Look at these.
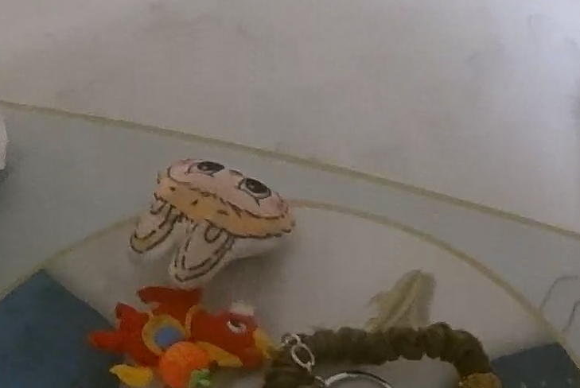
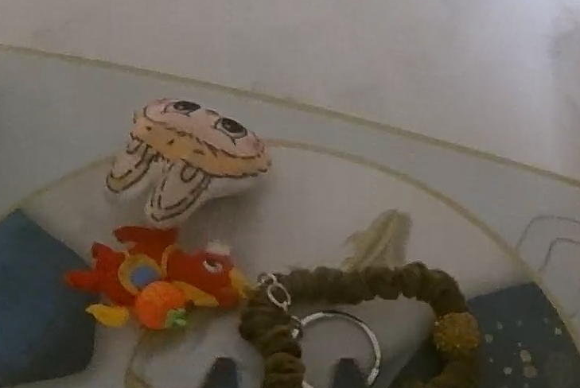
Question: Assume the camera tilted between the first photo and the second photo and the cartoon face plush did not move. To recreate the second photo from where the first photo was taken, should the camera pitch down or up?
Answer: down

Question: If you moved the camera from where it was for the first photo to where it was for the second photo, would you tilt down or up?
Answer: down

